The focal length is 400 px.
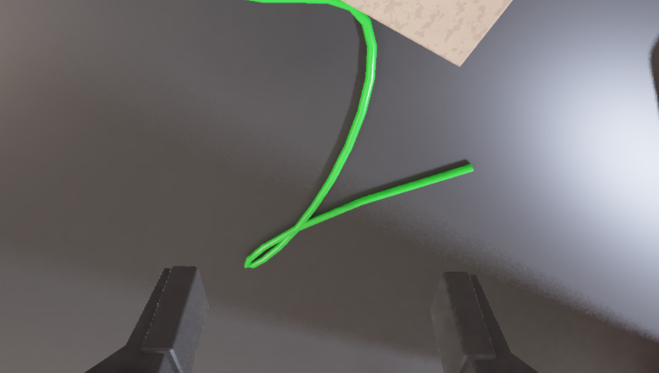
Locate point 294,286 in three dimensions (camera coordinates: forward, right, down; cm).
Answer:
(26.1, -2.2, 6.5)

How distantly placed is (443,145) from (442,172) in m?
0.02

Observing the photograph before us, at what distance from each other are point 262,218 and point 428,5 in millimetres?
137

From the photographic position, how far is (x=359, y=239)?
0.23m

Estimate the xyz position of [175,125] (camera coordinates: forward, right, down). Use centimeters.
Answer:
(18.0, -6.9, -2.7)

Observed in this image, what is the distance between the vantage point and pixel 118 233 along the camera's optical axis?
0.23 metres

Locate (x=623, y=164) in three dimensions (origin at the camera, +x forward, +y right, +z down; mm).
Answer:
(197, 142, -11)

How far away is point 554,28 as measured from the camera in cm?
15.3

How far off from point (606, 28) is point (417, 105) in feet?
0.24

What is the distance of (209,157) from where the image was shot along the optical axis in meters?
0.19

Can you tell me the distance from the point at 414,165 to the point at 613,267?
15.6cm

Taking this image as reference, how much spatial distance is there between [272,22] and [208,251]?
0.465 ft

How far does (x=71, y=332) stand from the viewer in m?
0.30

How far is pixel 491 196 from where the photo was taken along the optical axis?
0.21m

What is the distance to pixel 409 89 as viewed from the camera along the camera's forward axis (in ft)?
0.56

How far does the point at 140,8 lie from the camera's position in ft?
0.48

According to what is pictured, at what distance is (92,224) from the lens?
22.2 centimetres
